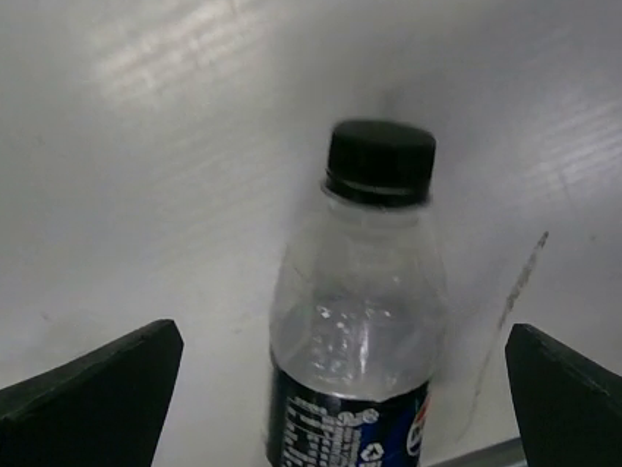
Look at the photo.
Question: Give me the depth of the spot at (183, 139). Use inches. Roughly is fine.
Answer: approx. 8 inches

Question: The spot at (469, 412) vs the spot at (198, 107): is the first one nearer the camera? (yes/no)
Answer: no

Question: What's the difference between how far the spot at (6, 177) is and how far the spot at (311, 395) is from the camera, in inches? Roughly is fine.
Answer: approx. 2 inches

